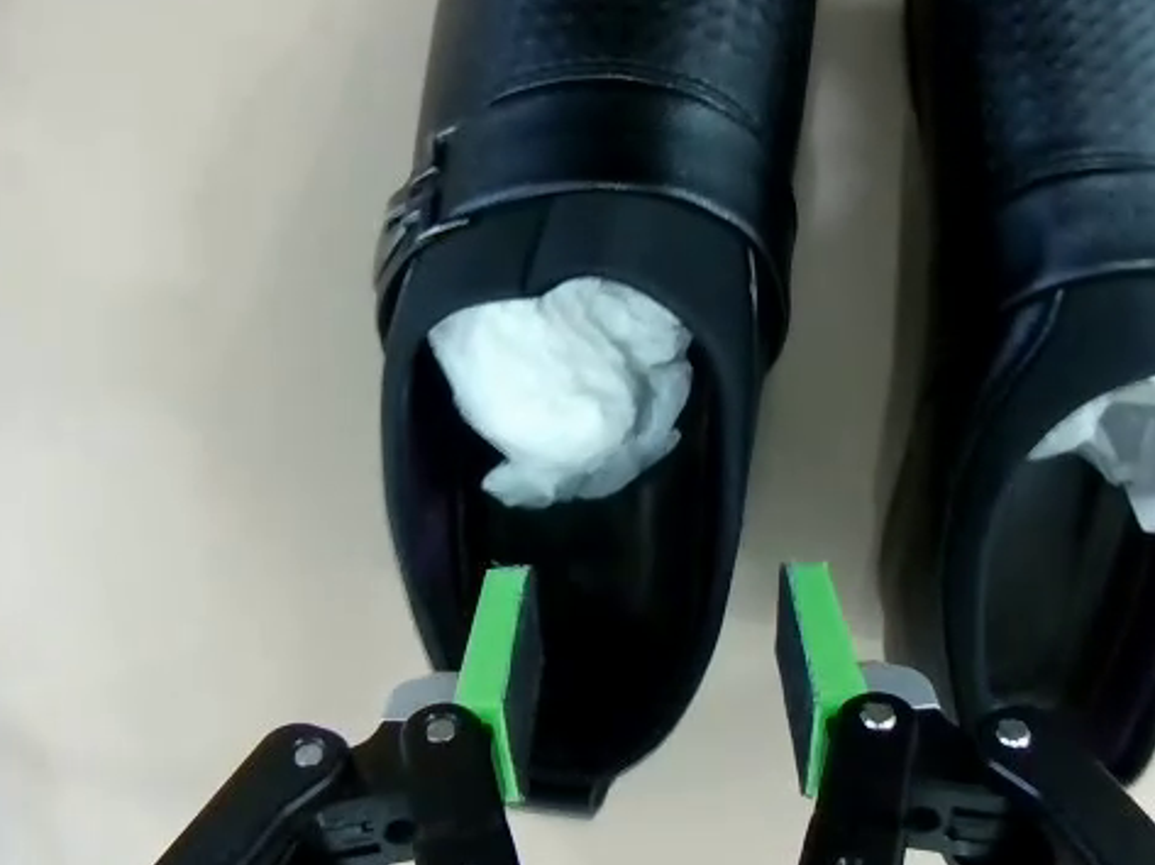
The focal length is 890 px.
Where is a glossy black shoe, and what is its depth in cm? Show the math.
Position in the image: (628, 15)
Edges: (379, 257), (787, 294)
Span in the image = √((787 − 379)² + (294 − 257)²) = 410 px
Physical span ≈ 7.4 cm
Depth = focal length × physical span ÷ span in the image = 890 × 7.4 ÷ 410 = 16.1 cm
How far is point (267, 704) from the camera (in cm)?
27.2
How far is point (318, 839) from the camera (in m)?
0.088
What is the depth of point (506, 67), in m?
0.156
